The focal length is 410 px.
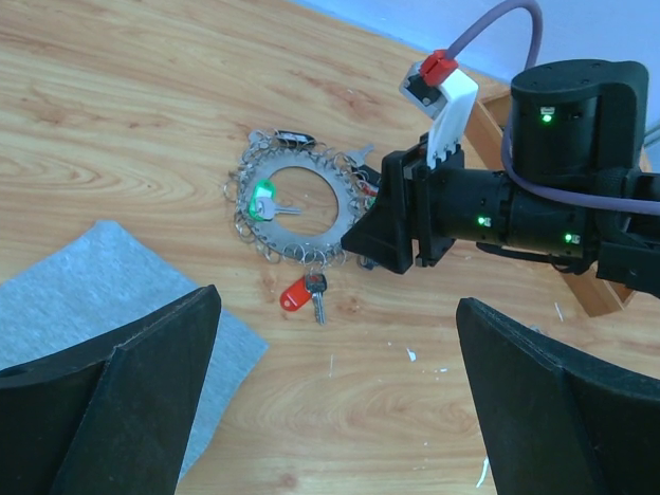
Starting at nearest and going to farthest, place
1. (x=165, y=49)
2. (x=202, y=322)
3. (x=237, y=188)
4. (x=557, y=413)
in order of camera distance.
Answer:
(x=557, y=413) < (x=202, y=322) < (x=237, y=188) < (x=165, y=49)

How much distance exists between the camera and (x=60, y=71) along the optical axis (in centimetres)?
40.6

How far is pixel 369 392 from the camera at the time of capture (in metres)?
0.40

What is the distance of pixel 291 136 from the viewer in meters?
0.47

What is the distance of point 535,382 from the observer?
88 mm

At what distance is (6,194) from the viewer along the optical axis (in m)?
0.35

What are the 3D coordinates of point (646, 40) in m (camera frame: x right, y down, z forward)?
(0.529, -0.345, 0.674)

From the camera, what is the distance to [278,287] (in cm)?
40.9

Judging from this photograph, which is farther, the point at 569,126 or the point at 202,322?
the point at 569,126

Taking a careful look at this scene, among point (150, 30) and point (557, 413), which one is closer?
point (557, 413)

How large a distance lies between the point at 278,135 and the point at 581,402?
17.35 inches

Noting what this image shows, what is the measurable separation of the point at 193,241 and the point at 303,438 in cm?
20.6

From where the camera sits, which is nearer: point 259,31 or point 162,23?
point 162,23

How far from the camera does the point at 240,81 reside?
1.601ft

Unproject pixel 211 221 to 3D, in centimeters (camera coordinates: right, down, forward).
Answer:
(-11.7, -2.5, 40.8)

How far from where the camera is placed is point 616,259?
240 mm

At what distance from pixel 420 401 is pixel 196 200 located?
30.5cm

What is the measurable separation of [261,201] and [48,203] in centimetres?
18.8

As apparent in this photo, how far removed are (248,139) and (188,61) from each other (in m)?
0.11

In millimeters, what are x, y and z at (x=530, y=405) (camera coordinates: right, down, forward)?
(44, 35, 90)

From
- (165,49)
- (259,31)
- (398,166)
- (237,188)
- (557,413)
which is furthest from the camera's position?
(259,31)

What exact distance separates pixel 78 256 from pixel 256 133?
0.23 metres

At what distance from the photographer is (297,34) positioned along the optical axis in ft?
1.83
